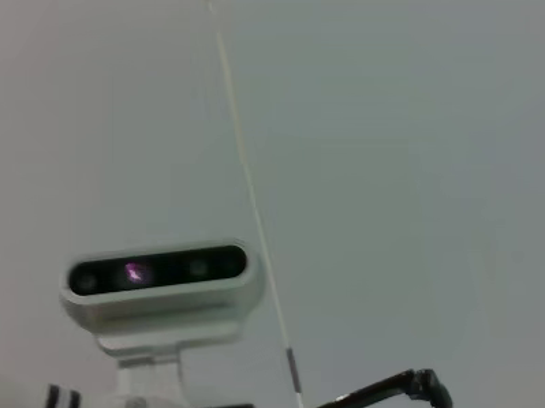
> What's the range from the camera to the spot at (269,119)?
78.8 centimetres
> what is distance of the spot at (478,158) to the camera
79.7 centimetres
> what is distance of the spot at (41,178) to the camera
78.1 centimetres
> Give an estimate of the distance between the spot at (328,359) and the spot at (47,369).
26.7 centimetres
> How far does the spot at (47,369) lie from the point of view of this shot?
79.7 centimetres
